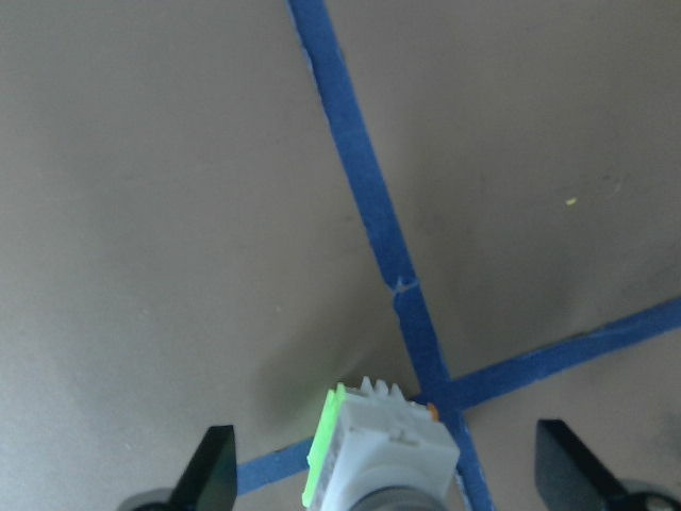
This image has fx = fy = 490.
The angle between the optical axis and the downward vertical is 11°.
